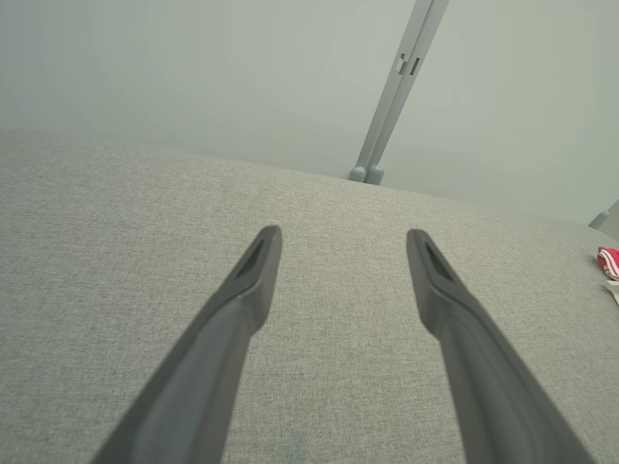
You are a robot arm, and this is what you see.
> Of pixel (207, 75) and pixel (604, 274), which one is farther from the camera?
pixel (207, 75)
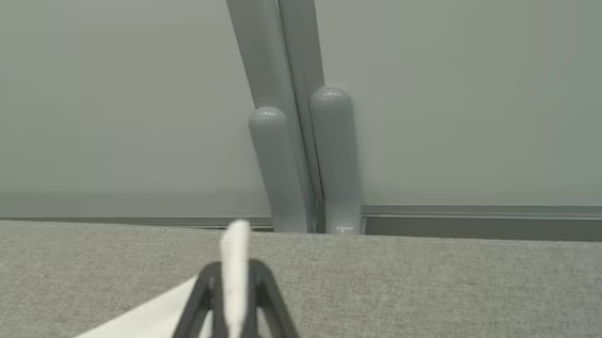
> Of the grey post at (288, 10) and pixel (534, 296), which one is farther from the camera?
the grey post at (288, 10)
